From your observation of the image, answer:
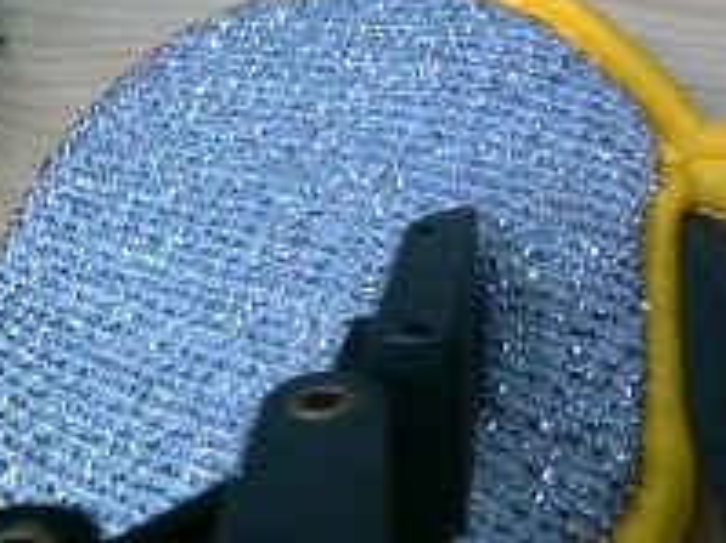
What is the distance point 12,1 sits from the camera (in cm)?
21.7

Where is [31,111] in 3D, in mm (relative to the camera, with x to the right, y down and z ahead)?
(-74, -37, 196)

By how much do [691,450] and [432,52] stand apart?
0.229ft

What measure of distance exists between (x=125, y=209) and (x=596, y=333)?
0.075 metres

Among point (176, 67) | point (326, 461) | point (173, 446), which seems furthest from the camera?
point (176, 67)

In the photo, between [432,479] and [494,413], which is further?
[494,413]

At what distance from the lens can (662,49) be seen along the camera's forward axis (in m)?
0.135

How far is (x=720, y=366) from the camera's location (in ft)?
0.244

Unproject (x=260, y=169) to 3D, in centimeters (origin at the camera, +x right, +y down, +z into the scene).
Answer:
(-1.5, -1.5, 12.3)

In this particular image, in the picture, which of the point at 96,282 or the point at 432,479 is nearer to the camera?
the point at 432,479

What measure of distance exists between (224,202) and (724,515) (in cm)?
8.2

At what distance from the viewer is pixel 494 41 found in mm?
119

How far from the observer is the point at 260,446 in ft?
0.215

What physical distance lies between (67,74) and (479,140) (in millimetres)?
120

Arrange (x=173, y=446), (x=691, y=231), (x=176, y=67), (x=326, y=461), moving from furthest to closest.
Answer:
(x=176, y=67) > (x=173, y=446) > (x=691, y=231) > (x=326, y=461)

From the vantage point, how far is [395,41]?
0.124m

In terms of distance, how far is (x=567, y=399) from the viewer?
99 mm

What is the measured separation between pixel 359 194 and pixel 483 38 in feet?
0.102

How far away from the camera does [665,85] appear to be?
10.2 centimetres

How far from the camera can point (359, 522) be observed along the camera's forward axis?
57 millimetres

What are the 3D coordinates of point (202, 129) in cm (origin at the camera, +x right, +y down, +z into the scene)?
(-2.4, -2.2, 12.9)

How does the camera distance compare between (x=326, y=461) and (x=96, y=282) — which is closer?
(x=326, y=461)

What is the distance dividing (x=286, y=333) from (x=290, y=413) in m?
0.045
